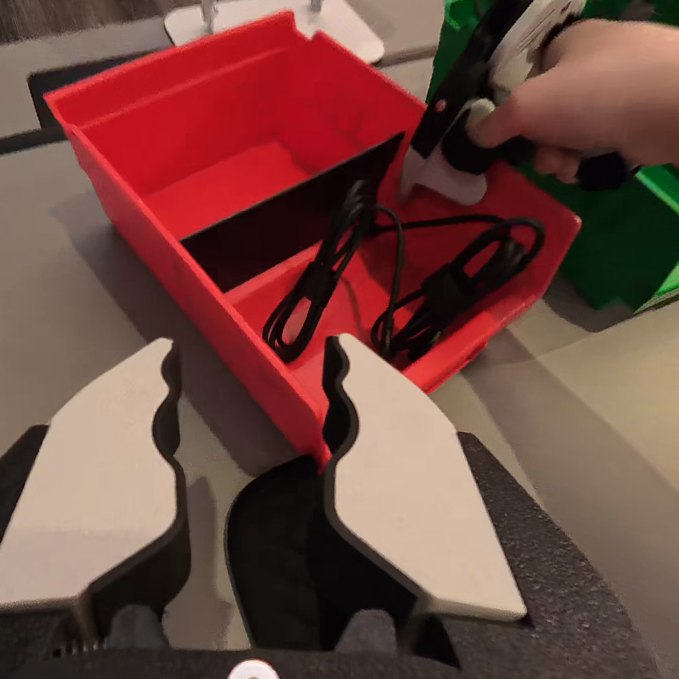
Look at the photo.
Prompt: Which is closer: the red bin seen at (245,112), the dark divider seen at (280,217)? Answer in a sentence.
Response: The nearer one is the dark divider.

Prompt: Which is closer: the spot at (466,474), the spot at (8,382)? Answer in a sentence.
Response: The nearer one is the spot at (466,474).

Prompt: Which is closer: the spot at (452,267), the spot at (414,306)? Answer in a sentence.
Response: The nearer one is the spot at (452,267).

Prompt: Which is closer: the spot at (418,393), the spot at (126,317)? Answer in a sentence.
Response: The nearer one is the spot at (418,393).

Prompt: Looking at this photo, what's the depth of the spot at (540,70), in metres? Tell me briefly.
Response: 0.307 m.

